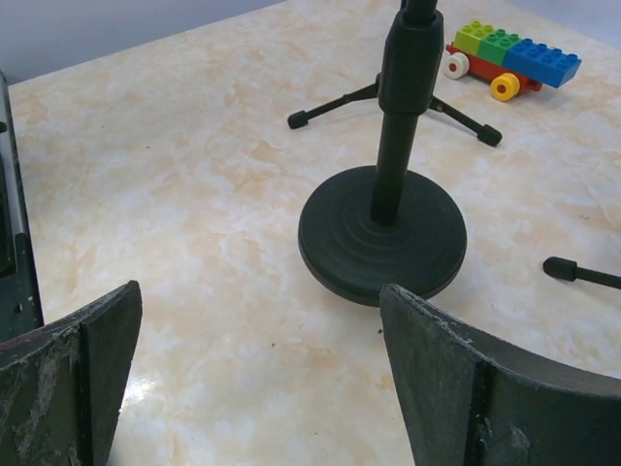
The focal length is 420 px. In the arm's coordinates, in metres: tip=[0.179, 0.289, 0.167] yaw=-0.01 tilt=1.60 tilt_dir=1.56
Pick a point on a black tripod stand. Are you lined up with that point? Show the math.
Black tripod stand: at (381, 235)
Where the gripper would land if lowered straight down: (281, 434)
Offset right in the image: about 0.070 m
Offset up in the image: about 0.096 m
Image right, in the arm's axes = (cos(yaw), sin(yaw)) = (cos(-0.01), sin(-0.01)) = (1.000, -0.010)
Image up, in the arm's axes = (-sin(yaw), cos(yaw)) = (0.010, 1.000)
Move = offset right * image right + offset up * image up = 0.070 * (1.000, -0.010) + 0.096 * (0.010, 1.000) = (0.071, 0.095) m
Target = tip + move = (0.179, 0.289) + (0.071, 0.095) = (0.250, 0.384) m
Length of the move = sqrt(0.071^2 + 0.095^2) = 0.119 m
Lined up (within 0.02 m)? 0.119 >= 0.02, so no
